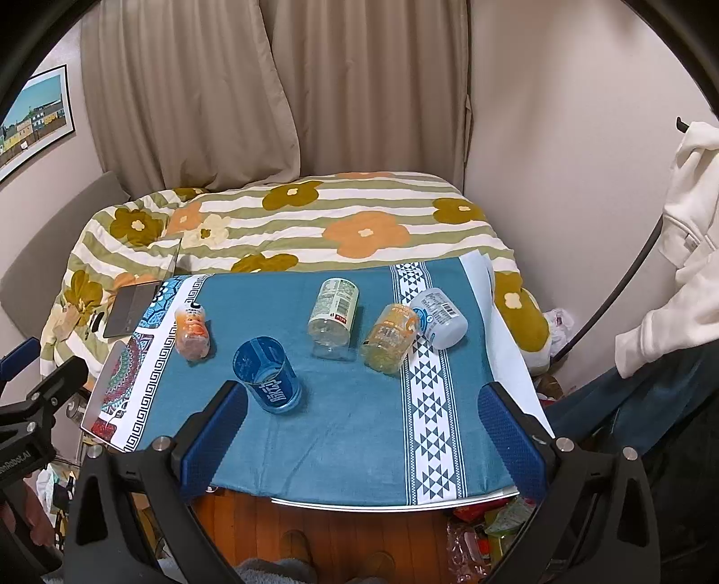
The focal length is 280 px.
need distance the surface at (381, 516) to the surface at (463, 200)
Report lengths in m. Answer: 1.310
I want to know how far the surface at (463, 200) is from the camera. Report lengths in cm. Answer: 108.6
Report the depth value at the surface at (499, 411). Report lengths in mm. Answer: 88
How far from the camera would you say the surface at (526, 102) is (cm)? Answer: 67.4
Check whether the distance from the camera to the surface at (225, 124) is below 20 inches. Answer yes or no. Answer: No.
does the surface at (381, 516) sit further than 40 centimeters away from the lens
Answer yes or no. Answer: Yes.
